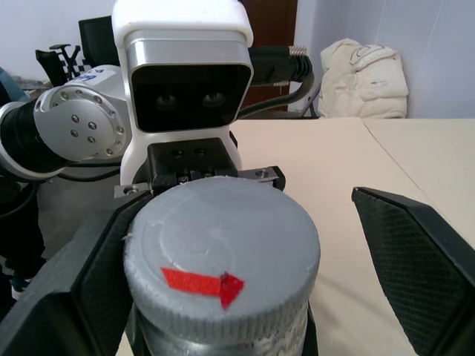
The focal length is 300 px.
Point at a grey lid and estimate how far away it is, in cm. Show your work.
Location: (211, 226)
Edges: (124, 260), (318, 260)
Span in the image = 318 − 124 = 194 px
Actual span ≈ 4.4 cm
Depth = focal length × actual span / span in the image = 300 × 4.4 / 194 = 6.8 cm
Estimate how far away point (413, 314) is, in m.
0.070
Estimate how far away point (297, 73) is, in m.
0.125
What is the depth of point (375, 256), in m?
0.087
